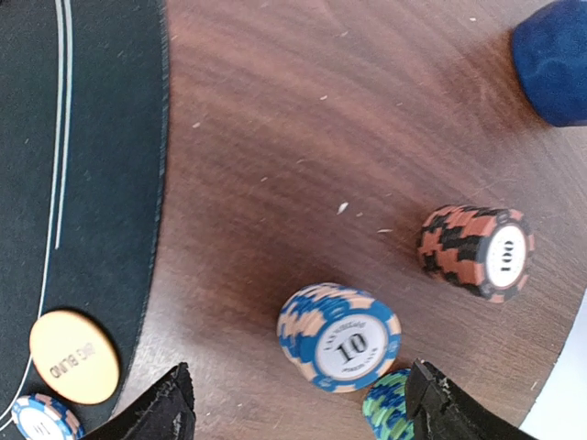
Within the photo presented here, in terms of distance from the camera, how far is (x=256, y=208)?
0.127 meters

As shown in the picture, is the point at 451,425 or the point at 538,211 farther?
the point at 538,211

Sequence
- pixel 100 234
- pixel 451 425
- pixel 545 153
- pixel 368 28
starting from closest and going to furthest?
pixel 451 425
pixel 100 234
pixel 368 28
pixel 545 153

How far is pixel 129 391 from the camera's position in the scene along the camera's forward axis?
0.389ft

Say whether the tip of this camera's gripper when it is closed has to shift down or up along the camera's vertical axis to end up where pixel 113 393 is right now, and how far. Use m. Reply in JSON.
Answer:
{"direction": "down", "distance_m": 0.029}

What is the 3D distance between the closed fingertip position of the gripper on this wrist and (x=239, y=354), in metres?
0.046

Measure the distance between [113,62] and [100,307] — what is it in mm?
107

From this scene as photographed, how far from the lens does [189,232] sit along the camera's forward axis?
0.400 ft

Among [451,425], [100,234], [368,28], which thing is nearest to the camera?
[451,425]

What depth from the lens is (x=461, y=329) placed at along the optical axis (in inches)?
6.08

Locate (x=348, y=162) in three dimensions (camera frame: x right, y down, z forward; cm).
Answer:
(2.2, -2.4, 13.4)

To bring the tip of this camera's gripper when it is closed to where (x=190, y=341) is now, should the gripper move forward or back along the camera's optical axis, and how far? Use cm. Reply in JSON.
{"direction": "forward", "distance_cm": 3.2}

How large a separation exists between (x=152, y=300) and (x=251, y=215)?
0.056m

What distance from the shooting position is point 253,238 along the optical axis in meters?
0.128

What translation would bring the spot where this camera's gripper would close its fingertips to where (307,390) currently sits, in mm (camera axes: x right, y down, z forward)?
(3, 30, 45)

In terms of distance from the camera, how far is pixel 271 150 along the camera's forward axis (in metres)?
0.127

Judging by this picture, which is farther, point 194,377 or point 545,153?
point 545,153

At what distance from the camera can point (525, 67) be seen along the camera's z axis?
0.471 ft

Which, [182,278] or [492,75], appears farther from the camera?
[492,75]

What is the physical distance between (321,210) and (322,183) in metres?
0.011

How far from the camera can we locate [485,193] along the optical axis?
152 millimetres

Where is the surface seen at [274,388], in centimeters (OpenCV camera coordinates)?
(-1.1, 8.1, 13.3)

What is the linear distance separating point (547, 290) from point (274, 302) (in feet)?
0.643

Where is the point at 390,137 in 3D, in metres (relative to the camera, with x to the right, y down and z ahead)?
(0.043, -0.037, 0.138)

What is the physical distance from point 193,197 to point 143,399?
79 mm

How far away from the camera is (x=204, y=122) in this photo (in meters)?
0.121

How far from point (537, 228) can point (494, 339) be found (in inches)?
3.09
